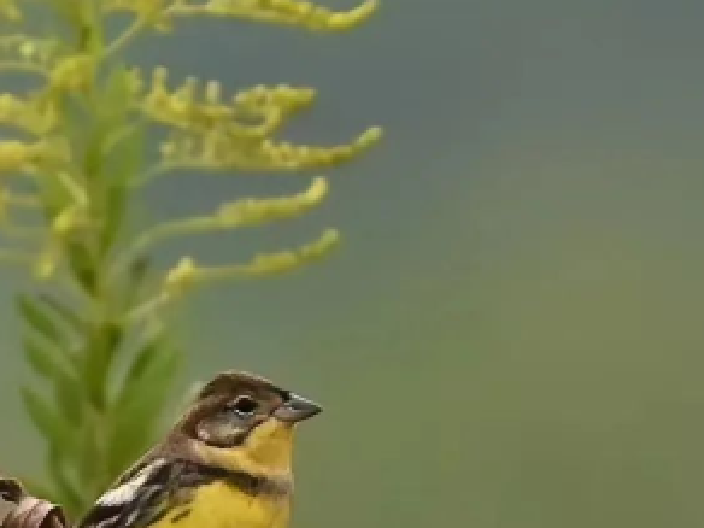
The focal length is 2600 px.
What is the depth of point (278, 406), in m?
0.849
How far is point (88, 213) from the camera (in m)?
0.875
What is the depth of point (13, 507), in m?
0.592
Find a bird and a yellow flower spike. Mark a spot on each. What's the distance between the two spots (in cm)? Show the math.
Bird: at (186, 521), depth ≈ 81.2 cm
Yellow flower spike: at (256, 153), depth ≈ 88.9 cm
Gap across the image ≈ 12.6 cm
Depth gap = 88.9 - 81.2 = 7.7 cm
Distance = √(gap across the image² + depth gap²) = √(12.6² + 7.7²) = 14.8 cm
